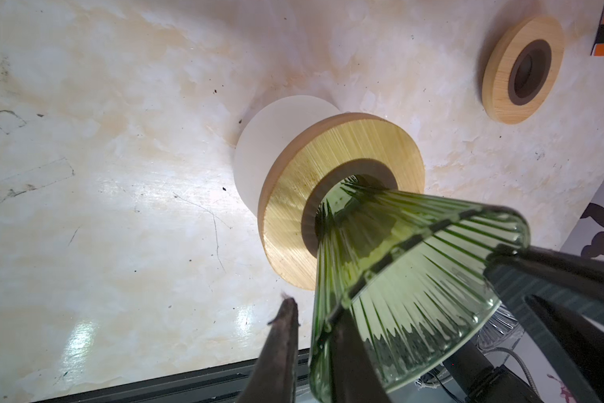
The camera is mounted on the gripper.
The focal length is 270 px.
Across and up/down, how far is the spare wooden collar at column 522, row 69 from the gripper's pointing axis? right 23 cm, up 5 cm
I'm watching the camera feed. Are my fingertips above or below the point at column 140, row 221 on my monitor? below
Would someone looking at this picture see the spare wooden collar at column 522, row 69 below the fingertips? no
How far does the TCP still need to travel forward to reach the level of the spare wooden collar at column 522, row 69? around 23 cm
